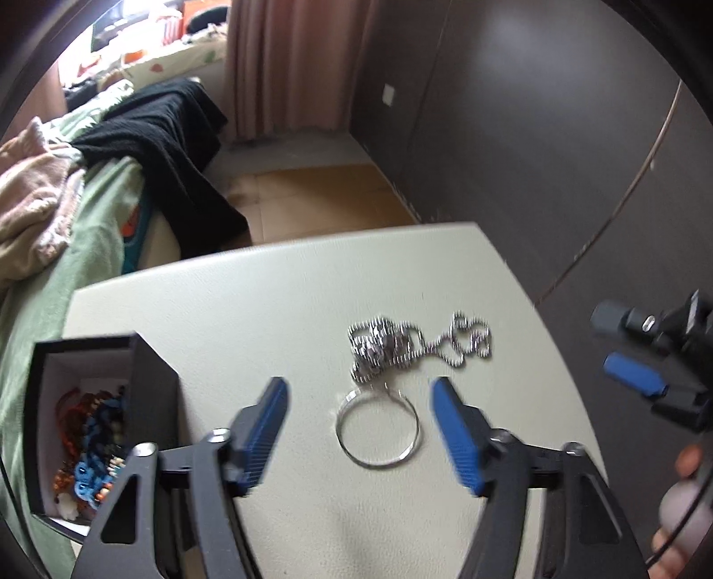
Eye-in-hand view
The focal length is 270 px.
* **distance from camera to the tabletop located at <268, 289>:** 19.2 centimeters
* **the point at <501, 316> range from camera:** 20.8 centimeters
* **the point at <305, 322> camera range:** 18.3 centimeters
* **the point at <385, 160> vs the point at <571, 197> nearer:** the point at <571, 197>
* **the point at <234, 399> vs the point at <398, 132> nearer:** the point at <234, 399>
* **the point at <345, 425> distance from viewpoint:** 15.0 centimeters
